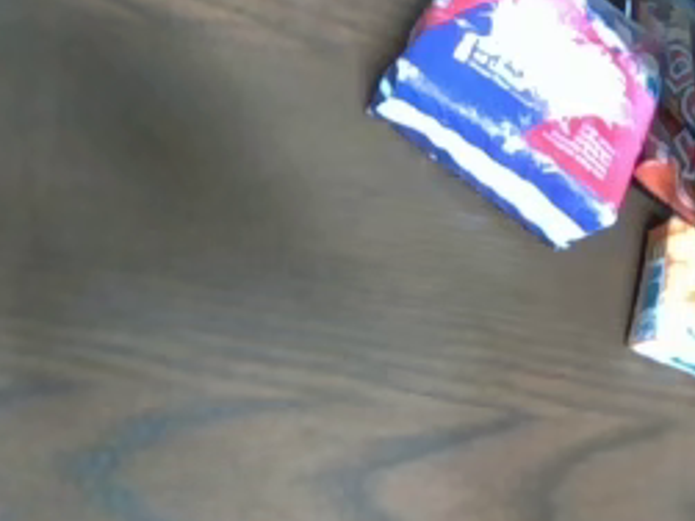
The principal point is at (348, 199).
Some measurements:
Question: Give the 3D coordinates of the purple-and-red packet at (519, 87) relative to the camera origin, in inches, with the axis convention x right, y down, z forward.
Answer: (3.4, -2.2, 18.2)

